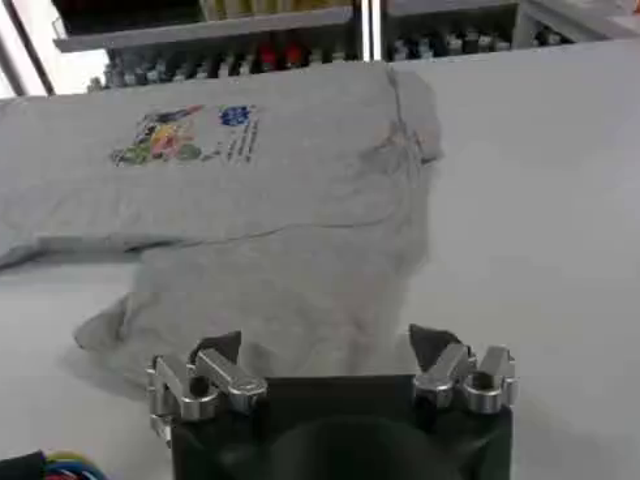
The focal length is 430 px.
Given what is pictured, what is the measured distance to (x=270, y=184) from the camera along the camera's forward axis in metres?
0.36

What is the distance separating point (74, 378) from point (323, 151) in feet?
0.89

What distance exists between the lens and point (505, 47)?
4.109ft

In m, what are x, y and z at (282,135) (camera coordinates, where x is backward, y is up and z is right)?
(-0.439, 0.106, -0.038)

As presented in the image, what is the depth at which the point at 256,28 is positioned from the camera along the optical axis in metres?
1.24

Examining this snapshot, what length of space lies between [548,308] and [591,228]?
85 millimetres

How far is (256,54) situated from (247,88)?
0.98m

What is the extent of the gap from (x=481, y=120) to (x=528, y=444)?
32.6cm

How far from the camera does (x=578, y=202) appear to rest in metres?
0.31

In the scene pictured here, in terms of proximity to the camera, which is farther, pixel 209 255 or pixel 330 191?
pixel 330 191

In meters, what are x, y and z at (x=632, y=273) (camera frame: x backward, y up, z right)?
(-0.251, -0.019, 0.183)

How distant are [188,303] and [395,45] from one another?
1.31 meters

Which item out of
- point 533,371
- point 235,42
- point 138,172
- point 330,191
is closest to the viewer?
point 533,371

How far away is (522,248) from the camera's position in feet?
0.91

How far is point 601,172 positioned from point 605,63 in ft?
0.87

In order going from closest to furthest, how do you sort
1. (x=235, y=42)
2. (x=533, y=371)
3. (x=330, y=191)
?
(x=533, y=371) < (x=330, y=191) < (x=235, y=42)

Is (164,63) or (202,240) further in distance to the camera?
(164,63)

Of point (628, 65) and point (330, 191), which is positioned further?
point (628, 65)

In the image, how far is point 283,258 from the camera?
28.7 cm

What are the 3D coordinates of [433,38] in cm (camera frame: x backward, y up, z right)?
(-138.1, 64.0, 36.0)

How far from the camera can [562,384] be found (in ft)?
0.66

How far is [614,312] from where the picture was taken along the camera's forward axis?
0.23 m

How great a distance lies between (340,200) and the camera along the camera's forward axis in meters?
0.34
